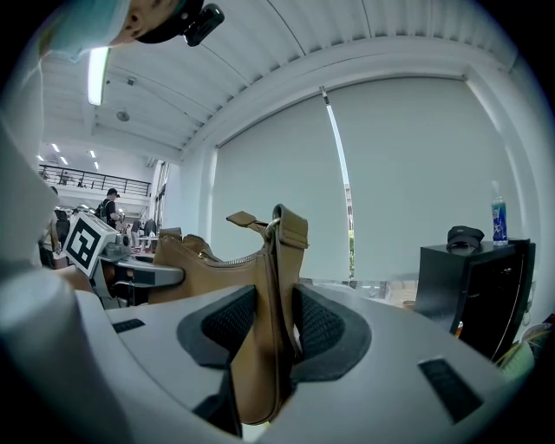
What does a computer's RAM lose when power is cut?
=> The data stored in it
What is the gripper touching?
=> The gripper's dark fingers are closed around part of a brown leather-like bag.
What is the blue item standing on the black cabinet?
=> A bottle, probably a spray can
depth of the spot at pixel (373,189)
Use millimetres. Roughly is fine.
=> 823 mm.
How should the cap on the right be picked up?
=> Gently pinch it by the brim
